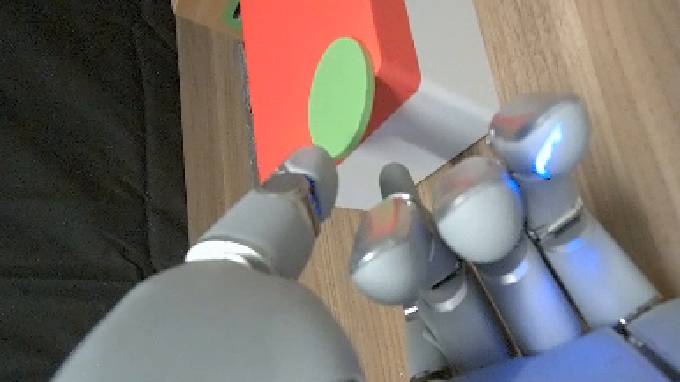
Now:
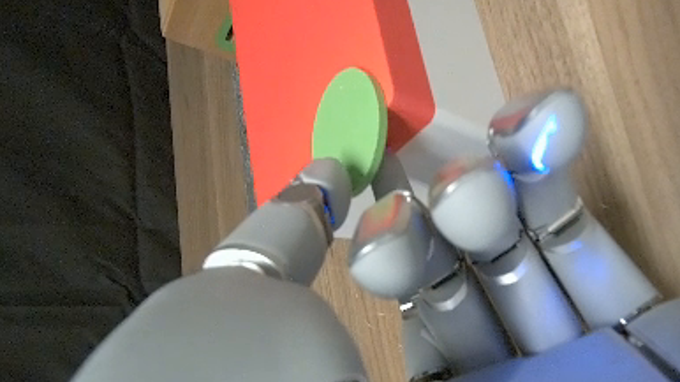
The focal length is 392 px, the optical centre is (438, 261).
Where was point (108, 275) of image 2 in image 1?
[118, 251]
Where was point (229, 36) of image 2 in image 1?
[236, 13]
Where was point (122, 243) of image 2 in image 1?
[130, 222]
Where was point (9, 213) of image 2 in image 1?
[23, 189]
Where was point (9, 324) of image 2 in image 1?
[21, 295]
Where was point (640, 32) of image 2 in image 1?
out of view
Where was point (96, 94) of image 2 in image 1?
[108, 78]
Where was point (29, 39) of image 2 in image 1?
[45, 24]
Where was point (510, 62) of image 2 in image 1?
[495, 24]
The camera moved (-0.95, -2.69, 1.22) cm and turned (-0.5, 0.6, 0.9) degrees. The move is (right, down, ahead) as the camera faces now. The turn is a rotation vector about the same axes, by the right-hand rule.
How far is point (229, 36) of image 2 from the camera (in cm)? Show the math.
In image 1: (236, 13)
Lens distortion: small, but non-square pixels can throw off triangulation
Depth by eye ≈ 34.2 cm
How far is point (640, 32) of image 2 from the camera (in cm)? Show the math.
In image 1: out of view, so can't triangulate
Depth by eye ≈ 15.5 cm
